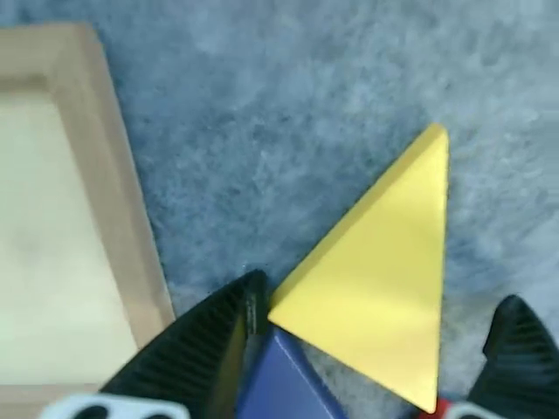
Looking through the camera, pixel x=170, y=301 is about 11.8 cm away.
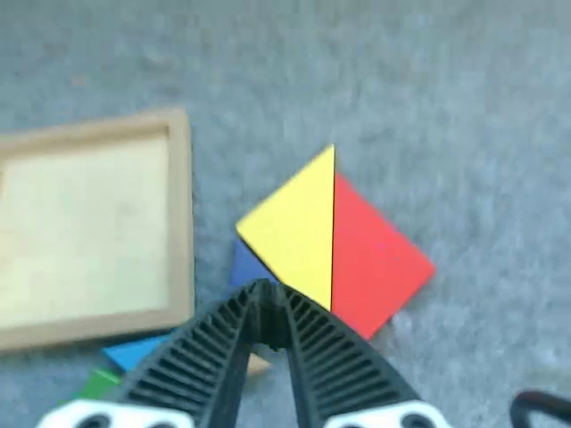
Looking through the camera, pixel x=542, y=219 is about 20.4 cm away.
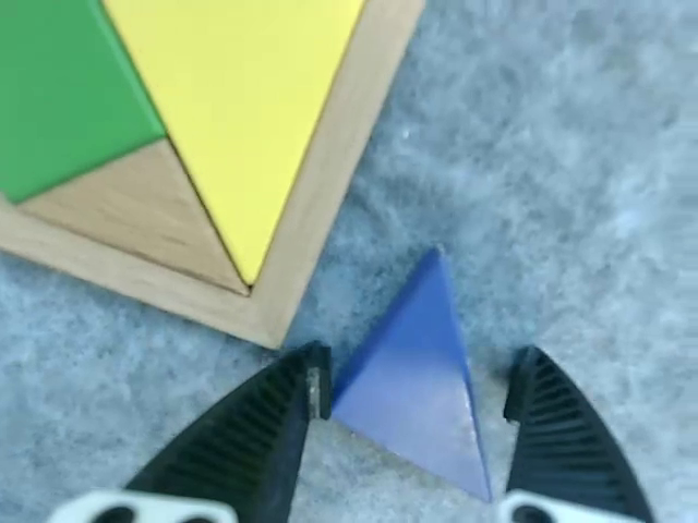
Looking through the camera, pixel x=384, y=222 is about 11.1 cm away.
